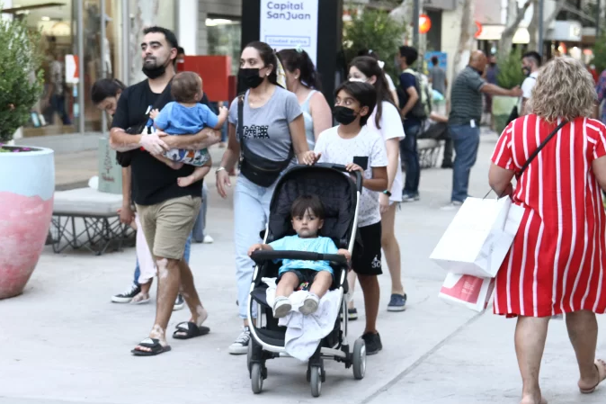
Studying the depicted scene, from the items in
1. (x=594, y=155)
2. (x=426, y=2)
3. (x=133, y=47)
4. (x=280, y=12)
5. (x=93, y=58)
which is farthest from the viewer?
(x=426, y=2)

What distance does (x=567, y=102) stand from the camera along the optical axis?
33.1 ft

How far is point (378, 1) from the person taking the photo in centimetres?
6485

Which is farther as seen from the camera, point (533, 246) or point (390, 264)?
point (390, 264)

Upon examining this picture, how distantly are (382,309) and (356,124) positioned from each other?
3.13 m

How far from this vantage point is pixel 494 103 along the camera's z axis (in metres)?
48.8

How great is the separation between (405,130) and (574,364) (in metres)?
15.9

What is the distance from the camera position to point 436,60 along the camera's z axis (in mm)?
49481

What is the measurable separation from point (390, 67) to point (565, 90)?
2418cm

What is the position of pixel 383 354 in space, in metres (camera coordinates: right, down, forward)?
(0.48, 0.90, 13.05)

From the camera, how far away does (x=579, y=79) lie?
1020cm

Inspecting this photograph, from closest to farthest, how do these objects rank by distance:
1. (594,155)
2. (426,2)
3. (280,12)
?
(594,155) < (280,12) < (426,2)

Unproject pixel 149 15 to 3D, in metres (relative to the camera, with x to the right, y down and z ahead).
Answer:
(-1.86, -2.26, 26.80)

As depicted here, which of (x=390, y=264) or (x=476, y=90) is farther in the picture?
(x=476, y=90)

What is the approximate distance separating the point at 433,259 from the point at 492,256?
29 cm

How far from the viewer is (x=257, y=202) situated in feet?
43.1

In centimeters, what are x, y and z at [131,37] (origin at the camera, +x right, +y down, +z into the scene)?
(-215, -207, 2771)

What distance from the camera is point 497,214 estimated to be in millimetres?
10192

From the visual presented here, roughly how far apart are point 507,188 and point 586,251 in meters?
0.56

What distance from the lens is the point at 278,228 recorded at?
12.0 meters

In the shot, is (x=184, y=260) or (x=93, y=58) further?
(x=93, y=58)

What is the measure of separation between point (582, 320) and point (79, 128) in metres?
32.4

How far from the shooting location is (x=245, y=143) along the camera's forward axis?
13008 mm
